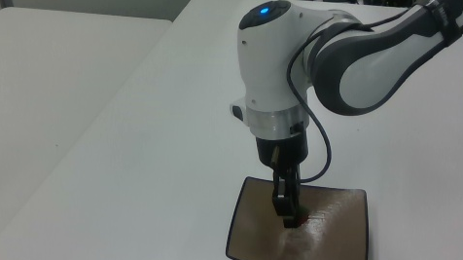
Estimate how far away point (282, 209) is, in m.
0.895
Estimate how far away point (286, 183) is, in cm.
88.0
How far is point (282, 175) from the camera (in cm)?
88.0
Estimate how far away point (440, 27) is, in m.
0.695
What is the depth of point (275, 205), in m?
0.888
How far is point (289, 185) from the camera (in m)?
0.888
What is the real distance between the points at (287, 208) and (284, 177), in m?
0.048
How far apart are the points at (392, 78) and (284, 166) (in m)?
0.216
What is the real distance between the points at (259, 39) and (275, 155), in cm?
18.3
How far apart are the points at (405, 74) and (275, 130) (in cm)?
18.7
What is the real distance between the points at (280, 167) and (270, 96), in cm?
11.9
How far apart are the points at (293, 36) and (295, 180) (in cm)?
23.3
